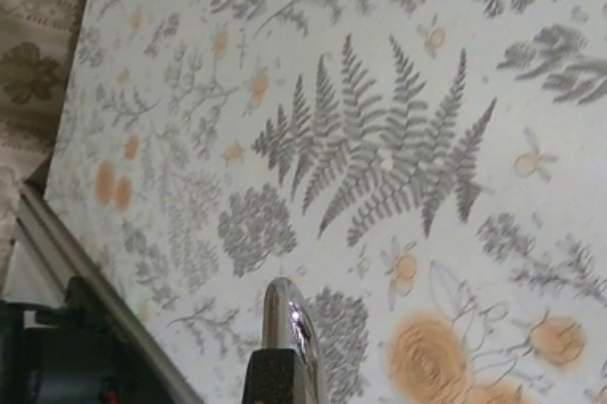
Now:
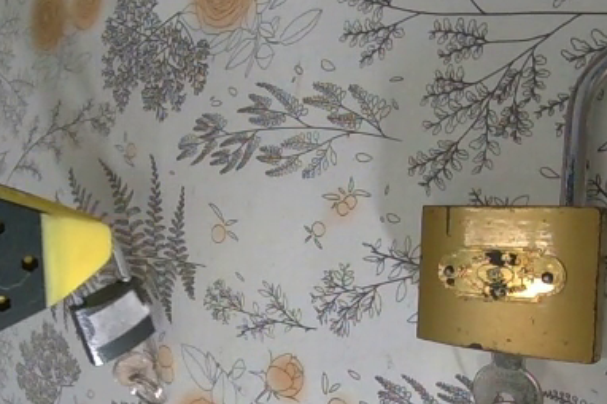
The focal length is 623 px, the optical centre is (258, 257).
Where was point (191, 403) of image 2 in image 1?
[423, 323]
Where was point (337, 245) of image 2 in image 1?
out of view
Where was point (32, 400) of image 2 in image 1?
[230, 252]
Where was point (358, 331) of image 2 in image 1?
out of view
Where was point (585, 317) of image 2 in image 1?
out of view
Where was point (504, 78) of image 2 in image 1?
out of view
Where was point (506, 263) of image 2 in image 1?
out of view
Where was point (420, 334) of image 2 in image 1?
out of view
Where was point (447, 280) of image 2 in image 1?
out of view
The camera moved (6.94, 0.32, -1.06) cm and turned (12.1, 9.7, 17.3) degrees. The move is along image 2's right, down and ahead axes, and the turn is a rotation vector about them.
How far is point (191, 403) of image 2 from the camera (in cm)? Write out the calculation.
Match in image 1: (423, 323)
Lens distortion: small
With the camera's turn undone = (423, 323) rotated by (-12.1, -9.7, -17.3) degrees = (351, 417)
Disparity in x = 351 - 191 = 160 px
Pixels from centre = 351 - 258 = 93 px
Depth = (focal length * move right - pixels from centre * move ahead) / disparity = (623 * 6.94 - 93 * (-1.06)) / 160 = (4323.62 - (-98.58)) / 160 = 4422.2 / 160 = 27.6 cm
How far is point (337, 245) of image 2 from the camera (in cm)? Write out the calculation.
Match in image 1: out of view, so can't triangulate
Depth by eye ~ 21.8 cm
